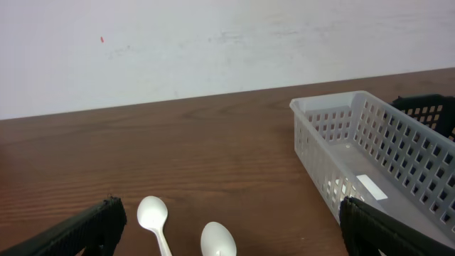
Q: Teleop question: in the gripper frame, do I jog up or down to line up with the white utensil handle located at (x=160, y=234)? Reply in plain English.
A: In gripper coordinates, pointing straight at the white utensil handle located at (x=160, y=234) requires the gripper to move down.
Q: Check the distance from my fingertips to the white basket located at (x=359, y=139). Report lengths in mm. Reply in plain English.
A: Right now, the white basket located at (x=359, y=139) is 355 mm from the gripper tips.
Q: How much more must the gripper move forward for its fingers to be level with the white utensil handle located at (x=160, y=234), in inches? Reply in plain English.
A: Along where the gripper points, the separation between its tips and the white utensil handle located at (x=160, y=234) is 4.7 in.
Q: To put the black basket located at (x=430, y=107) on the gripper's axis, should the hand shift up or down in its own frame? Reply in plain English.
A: In the gripper's frame, pointing straight at the black basket located at (x=430, y=107) requires the gripper to move down.
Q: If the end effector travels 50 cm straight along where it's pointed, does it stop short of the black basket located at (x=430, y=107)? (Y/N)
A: N
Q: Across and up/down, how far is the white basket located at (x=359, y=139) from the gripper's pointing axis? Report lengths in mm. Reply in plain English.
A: In the gripper's frame, pointing the fingers straight at the white basket located at (x=359, y=139) calls for a shift of 214 mm to the right and 109 mm down.
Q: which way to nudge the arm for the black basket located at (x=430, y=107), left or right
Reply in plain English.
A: The side of the gripper that the black basket located at (x=430, y=107) is on is the right.
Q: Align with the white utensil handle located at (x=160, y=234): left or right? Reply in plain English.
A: The lateral correction needed for the white utensil handle located at (x=160, y=234) is to the left.
